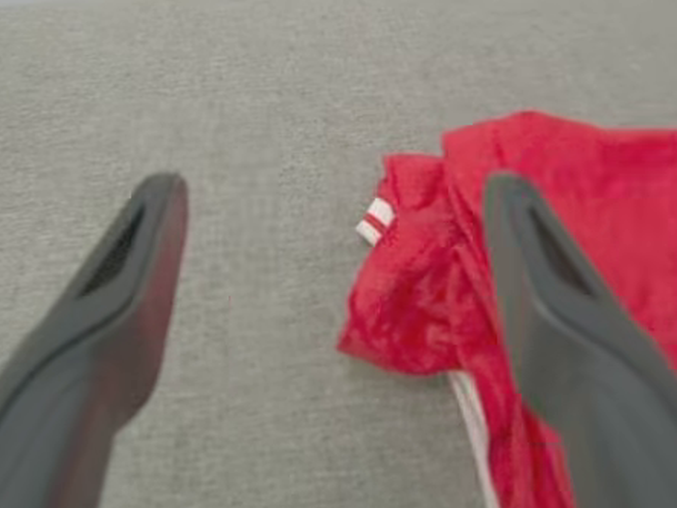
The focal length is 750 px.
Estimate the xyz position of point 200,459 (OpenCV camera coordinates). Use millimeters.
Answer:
(-37, 54, 206)

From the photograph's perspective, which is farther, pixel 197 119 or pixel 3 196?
pixel 197 119

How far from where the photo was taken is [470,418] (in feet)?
0.700

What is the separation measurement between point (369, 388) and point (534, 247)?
0.446ft

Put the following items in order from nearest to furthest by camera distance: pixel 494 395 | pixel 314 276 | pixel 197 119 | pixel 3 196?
pixel 494 395 < pixel 314 276 < pixel 3 196 < pixel 197 119

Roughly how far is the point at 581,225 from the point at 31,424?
0.164 metres

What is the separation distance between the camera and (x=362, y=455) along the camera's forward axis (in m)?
0.207

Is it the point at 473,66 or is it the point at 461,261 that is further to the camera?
the point at 473,66

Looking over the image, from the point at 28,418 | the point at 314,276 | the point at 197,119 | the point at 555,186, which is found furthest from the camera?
the point at 197,119

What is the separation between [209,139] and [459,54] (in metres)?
0.127

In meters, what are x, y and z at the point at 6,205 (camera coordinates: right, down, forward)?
(-0.122, -0.018, 0.269)

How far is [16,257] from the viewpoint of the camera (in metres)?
0.252

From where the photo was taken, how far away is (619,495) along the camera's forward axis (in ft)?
0.234

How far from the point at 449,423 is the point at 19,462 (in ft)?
0.526

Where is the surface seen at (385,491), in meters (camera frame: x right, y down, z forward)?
(0.012, 0.061, 0.201)

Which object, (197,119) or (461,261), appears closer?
(461,261)

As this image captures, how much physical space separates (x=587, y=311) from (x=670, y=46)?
326 mm

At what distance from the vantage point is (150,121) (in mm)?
305

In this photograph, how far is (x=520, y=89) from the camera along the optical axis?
32.0cm

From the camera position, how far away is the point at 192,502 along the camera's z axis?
198mm

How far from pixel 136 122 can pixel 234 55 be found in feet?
0.216

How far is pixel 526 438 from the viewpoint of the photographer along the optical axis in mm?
174

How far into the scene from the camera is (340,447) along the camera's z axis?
8.22 inches
